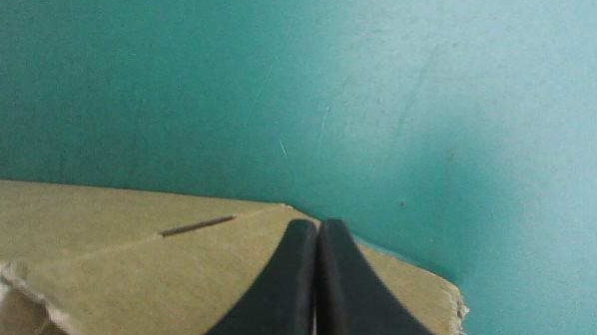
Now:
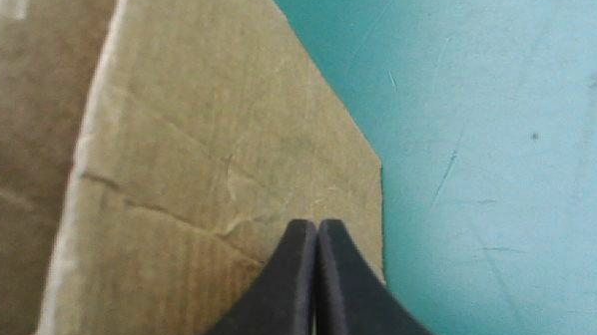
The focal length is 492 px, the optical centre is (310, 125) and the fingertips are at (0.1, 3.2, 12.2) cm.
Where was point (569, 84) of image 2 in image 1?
[430, 156]
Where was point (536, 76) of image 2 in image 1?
[403, 148]
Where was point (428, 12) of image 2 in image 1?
[309, 79]
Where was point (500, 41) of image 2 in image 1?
[372, 112]
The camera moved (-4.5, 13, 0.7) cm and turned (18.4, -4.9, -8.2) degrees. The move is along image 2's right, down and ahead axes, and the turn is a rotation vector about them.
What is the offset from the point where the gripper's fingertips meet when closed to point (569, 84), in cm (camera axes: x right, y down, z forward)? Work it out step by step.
Match in image 1: (430, 156)
Lens distortion: small
Without the rotation = (430, 156) rotated by (-18.4, 4.9, 8.2) degrees = (470, 349)
Parallax in y = 349 − 84 = 265 px
Pixels from centre = 349 − 125 = 224 px
Depth = (focal length × move down − pixels from centre × move ahead) / parallax = (492 × 13 − 224 × 0.7) / 265 = (6396 − 156.8) / 265 = 6239.2 / 265 = 23.5 cm
Right of the camera ≈ 12.2 cm
Down from the camera ≈ -2.0 cm
From the fingertips = (right, down, depth) − fingertips = (12.2, -2.0, 23.5) − (0.1, 3.2, 12.2) = (12.1, -5.2, 11.3) cm
Would the fingertips close on that exact spot? no
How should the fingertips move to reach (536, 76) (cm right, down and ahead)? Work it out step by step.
Match in image 1: (403, 148)
Lens distortion: small
Without the rotation = (403, 148) rotated by (-18.4, 4.9, 8.2) degrees = (440, 335)
Parallax in y = 335 − 76 = 259 px
Pixels from centre = 335 − 125 = 210 px
Depth = (focal length × move down − pixels from centre × move ahead) / parallax = (492 × 13 − 210 × 0.7) / 259 = (6396 − 147) / 259 = 6249 / 259 = 24.1 cm
Right of the camera = (x − centre x) × depth / focal length = (536 − 310) × 24.1 / 492 = 11.1 cm
Down from the camera = (y − centre y) × depth / focal length = (76 − 125) × 24.1 / 492 = -2.4 cm
From the fingertips = (right, down, depth) − fingertips = (11.1, -2.4, 24.1) − (0.1, 3.2, 12.2) = (11.0, -5.6, 11.9) cm
Would the fingertips close on that exact spot? no
